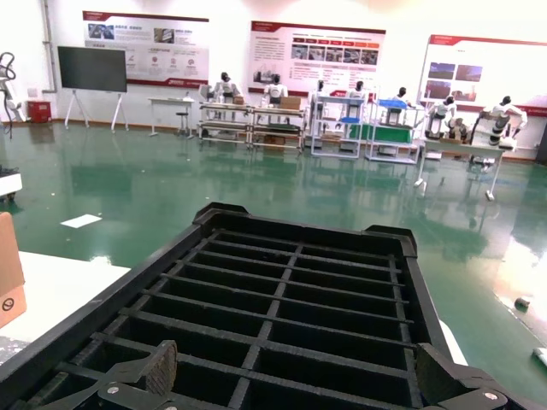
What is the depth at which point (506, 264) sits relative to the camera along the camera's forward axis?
8.492 feet

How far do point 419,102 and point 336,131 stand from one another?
150.5cm

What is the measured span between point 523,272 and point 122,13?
7151 mm

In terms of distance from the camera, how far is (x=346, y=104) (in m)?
5.896

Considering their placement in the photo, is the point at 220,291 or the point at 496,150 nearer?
the point at 220,291

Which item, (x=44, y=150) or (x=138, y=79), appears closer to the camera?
(x=44, y=150)

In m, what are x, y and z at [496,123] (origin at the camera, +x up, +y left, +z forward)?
(1.052, -2.771, 4.160)

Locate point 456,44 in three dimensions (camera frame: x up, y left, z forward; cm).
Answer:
(268.8, -300.3, 548.1)

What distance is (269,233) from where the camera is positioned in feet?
1.811

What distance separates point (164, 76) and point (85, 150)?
2.202 meters

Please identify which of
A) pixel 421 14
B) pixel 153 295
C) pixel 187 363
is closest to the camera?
pixel 187 363

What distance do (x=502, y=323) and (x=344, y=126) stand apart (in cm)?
467.3

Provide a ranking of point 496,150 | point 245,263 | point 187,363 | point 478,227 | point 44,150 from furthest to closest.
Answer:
point 44,150, point 496,150, point 478,227, point 245,263, point 187,363

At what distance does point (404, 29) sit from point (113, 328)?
21.639ft

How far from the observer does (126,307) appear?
35.2 centimetres

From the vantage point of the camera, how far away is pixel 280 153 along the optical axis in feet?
20.133

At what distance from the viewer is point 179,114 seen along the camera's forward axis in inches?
249.99

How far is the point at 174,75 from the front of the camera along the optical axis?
6.299 meters

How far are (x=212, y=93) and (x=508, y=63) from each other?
16.444 ft

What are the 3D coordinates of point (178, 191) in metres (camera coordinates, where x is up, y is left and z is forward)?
(0.163, 1.031, 3.561)

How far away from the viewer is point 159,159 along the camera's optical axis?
4.916 metres

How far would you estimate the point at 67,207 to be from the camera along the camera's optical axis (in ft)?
9.557

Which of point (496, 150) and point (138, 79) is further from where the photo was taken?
point (138, 79)
